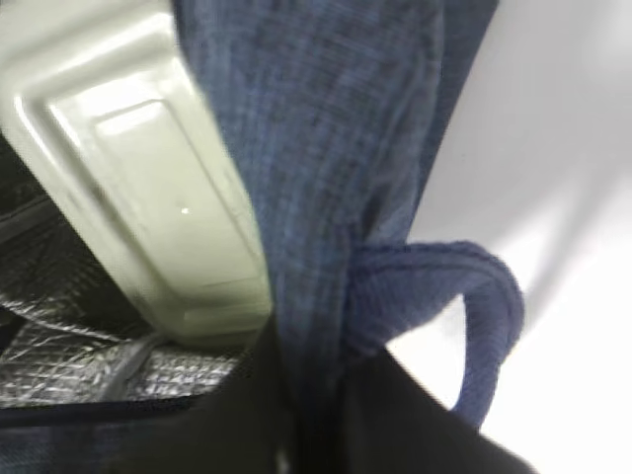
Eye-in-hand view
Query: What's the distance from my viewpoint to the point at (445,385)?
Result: Estimated at 23.9 cm.
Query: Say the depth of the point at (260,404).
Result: Its depth is about 7.2 cm.
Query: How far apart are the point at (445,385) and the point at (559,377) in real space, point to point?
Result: Just about 5.2 cm.
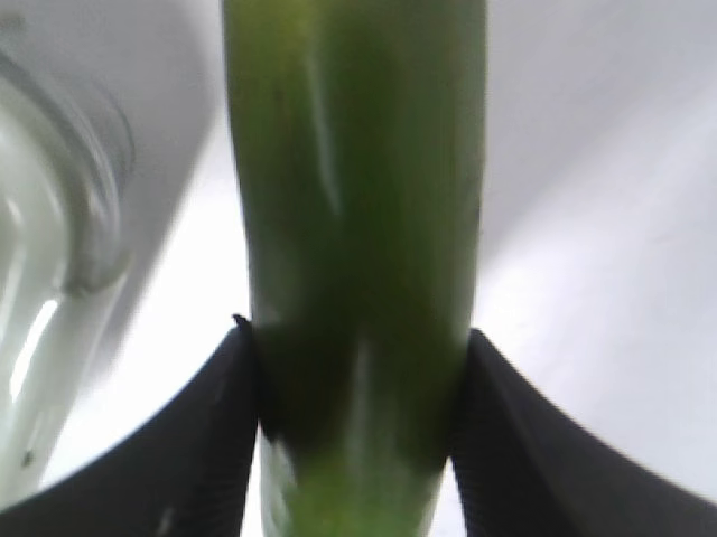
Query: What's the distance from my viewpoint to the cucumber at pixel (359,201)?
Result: Estimated at 8.5 cm.
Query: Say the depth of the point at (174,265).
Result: Its depth is about 16.7 cm.
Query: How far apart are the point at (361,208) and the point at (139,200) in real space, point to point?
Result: Just about 9.7 cm.
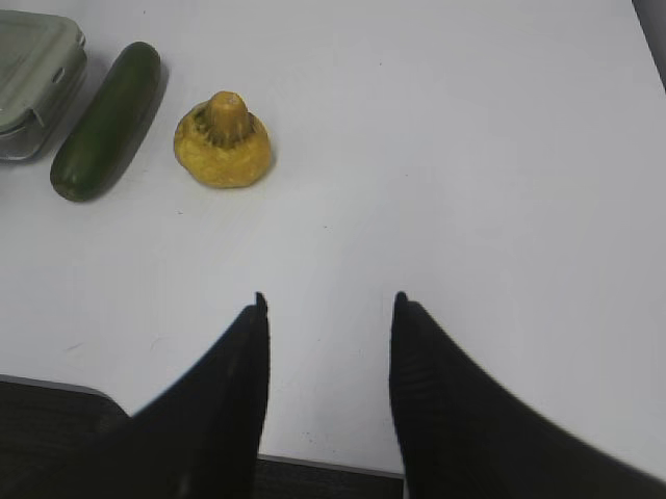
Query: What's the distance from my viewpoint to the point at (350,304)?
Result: Estimated at 36.8 cm.
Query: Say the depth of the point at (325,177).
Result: Its depth is about 43.3 cm.
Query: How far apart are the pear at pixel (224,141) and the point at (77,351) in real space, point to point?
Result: Just about 17.3 cm.
